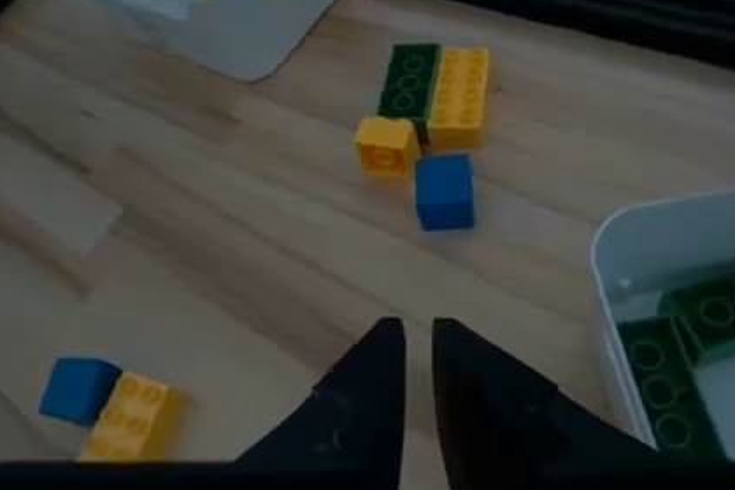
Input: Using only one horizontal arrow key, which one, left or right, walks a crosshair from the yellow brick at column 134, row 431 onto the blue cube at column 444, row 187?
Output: right
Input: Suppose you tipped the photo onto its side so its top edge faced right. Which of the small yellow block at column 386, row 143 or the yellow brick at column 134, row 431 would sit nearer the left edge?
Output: the yellow brick
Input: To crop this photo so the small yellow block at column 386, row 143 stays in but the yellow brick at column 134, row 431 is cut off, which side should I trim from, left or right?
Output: left
